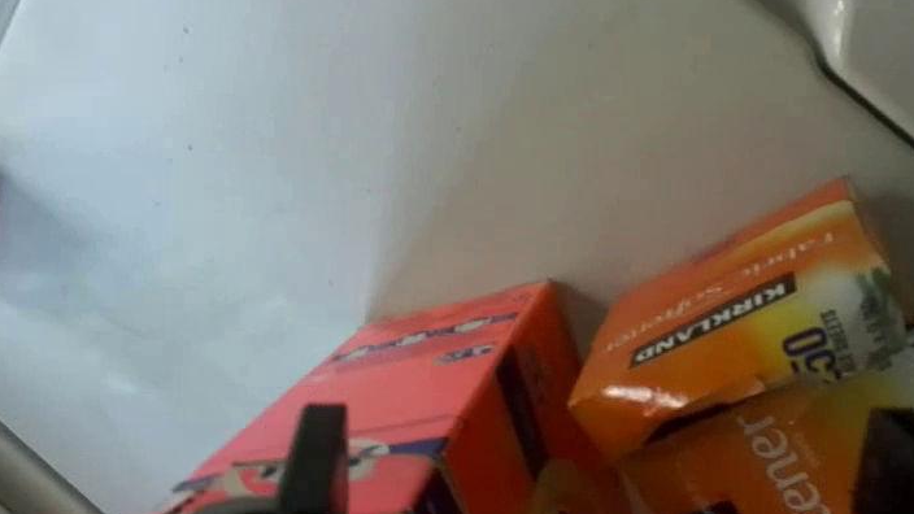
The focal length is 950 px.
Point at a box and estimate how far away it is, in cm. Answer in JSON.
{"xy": [783, 306], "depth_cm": 28.4}
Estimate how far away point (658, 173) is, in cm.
41.6
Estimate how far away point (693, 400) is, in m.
0.292
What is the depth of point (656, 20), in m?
0.400
